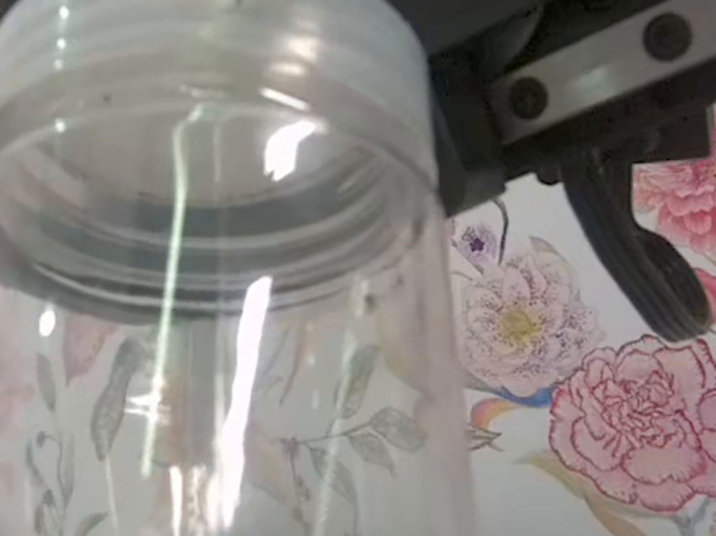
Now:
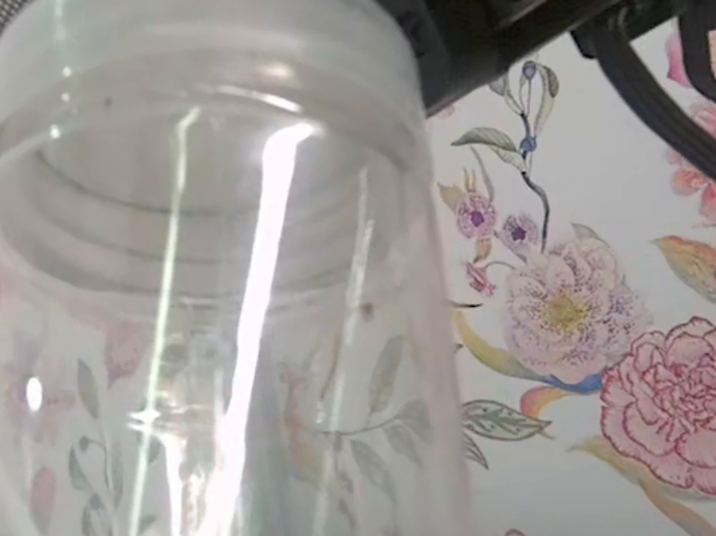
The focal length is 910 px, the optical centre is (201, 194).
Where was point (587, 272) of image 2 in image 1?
[542, 286]
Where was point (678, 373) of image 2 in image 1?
[627, 390]
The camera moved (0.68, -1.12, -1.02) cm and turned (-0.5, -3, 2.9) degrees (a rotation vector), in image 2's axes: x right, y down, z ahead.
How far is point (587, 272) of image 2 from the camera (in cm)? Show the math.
Match in image 1: (542, 286)
Lens distortion: small
Corrected for the turn = (542, 286) rotated by (0.5, 3, -2.9) degrees = (601, 261)
Disparity in x = 601 - 587 = 14 px
Pixels from centre = 601 - 201 = 400 px
Depth = (focal length · move right - pixels from centre · move ahead) / disparity = (910 · 0.68 - 400 · (-1.02)) / 14 = (618.8 - (-408)) / 14 = 1026.8 / 14 = 73.3 cm
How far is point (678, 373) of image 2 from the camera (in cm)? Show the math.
Match in image 1: (627, 390)
Lens distortion: small, but non-square pixels can throw off triangulation
Depth ≈ 71.0 cm
